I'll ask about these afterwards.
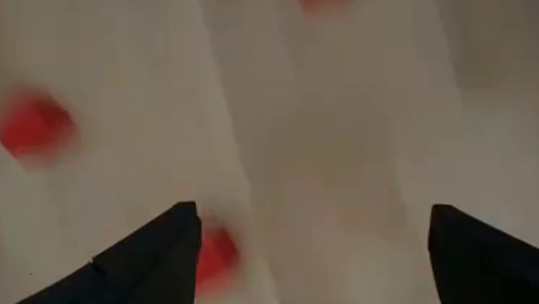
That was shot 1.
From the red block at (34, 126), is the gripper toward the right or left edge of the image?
Right
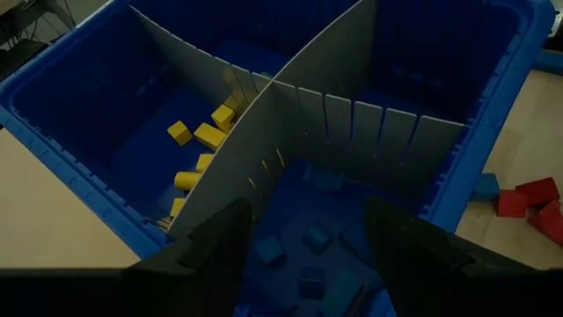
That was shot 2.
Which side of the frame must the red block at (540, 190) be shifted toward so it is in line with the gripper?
Left
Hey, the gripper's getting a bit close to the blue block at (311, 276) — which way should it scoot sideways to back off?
Left
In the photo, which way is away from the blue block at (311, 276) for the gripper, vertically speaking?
Up
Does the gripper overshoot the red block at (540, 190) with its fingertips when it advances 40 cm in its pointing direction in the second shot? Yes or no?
Yes
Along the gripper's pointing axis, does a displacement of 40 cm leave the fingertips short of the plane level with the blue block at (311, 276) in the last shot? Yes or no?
No
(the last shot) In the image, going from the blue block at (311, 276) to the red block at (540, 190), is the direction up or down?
Up
